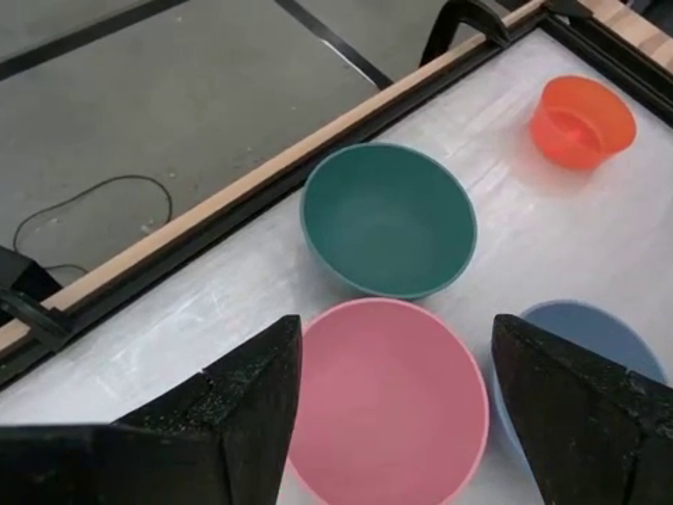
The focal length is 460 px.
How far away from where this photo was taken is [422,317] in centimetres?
34.8

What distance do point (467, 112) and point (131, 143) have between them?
3.474ft

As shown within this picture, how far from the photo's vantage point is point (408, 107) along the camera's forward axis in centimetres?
53.4

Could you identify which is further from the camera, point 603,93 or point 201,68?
point 201,68

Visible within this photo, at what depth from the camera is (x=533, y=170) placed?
0.532 metres

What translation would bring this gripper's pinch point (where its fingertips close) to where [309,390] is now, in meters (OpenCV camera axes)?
(-0.036, 0.088, 0.246)

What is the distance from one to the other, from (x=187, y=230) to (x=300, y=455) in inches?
8.64

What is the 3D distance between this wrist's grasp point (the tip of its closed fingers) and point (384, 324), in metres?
0.254

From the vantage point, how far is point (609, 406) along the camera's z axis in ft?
0.205

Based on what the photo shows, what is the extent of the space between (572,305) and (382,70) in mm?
1527

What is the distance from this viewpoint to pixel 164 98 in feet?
4.592

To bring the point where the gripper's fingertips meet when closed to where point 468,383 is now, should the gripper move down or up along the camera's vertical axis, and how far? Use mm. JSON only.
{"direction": "down", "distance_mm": 78}

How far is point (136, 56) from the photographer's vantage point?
4.804 feet

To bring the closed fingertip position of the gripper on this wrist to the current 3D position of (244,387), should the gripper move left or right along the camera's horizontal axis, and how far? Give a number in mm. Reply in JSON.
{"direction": "left", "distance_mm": 29}

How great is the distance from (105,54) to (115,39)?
6.9 centimetres

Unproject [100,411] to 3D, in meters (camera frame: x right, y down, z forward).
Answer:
(-0.181, 0.122, 0.353)

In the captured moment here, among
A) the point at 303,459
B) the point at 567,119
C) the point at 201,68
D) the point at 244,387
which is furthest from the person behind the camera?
the point at 201,68

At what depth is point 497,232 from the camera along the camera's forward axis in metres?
0.483

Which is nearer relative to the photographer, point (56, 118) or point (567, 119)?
point (567, 119)

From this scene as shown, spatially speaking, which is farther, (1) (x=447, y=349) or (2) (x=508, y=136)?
(2) (x=508, y=136)

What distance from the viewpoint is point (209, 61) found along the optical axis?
1.513 meters

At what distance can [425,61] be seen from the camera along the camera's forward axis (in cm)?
66.9

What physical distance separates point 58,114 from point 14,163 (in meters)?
0.190

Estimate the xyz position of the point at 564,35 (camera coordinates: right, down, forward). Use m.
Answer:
(0.335, -0.318, 0.649)

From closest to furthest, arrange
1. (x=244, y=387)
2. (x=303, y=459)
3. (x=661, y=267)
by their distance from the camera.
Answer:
(x=244, y=387), (x=303, y=459), (x=661, y=267)

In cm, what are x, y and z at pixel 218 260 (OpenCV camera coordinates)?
(-10.9, 0.7, 42.4)

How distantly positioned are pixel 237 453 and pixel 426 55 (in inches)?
27.58
